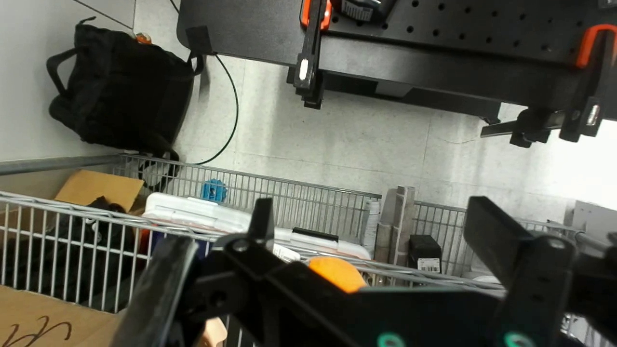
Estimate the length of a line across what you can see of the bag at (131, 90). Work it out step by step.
Physical size ≈ 41.5 cm
Edge pixels: (47, 68), (187, 105)
Size in the image = sqrt((187 - 47)^2 + (105 - 68)^2) = 145 px
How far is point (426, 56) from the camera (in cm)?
35.9
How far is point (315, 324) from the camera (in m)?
0.078
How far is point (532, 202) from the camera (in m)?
1.067
